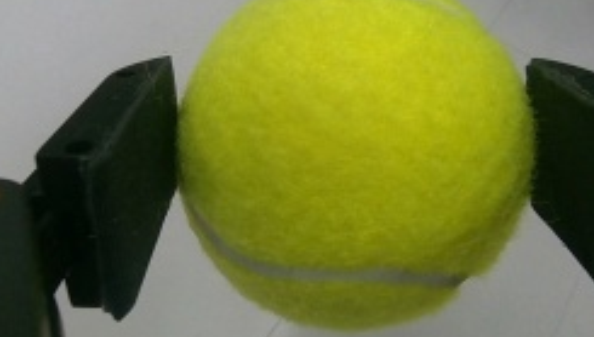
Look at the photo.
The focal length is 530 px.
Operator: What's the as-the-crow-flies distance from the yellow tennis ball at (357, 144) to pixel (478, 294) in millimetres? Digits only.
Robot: 173
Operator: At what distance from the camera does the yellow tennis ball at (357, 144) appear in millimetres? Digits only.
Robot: 65
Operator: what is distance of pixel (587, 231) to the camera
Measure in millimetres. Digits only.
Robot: 84
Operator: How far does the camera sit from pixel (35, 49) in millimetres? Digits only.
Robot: 266
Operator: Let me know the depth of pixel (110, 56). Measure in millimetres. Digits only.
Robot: 266
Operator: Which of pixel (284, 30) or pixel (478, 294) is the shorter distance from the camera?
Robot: pixel (284, 30)
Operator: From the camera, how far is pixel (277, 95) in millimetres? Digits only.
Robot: 68
